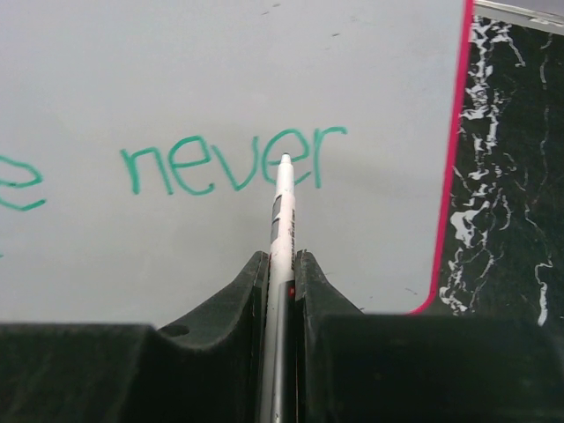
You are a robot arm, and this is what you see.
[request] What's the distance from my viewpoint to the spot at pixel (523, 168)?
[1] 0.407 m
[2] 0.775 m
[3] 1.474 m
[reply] [1] 0.407 m
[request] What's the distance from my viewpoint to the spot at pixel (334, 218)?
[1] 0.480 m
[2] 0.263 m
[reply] [2] 0.263 m
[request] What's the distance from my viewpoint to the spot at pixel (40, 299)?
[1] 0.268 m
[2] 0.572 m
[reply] [1] 0.268 m
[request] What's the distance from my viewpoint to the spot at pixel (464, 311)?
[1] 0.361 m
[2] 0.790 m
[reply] [1] 0.361 m
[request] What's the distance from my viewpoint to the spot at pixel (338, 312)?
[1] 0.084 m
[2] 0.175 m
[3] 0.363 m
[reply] [1] 0.084 m
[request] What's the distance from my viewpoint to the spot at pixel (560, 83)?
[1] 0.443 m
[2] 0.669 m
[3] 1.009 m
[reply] [1] 0.443 m
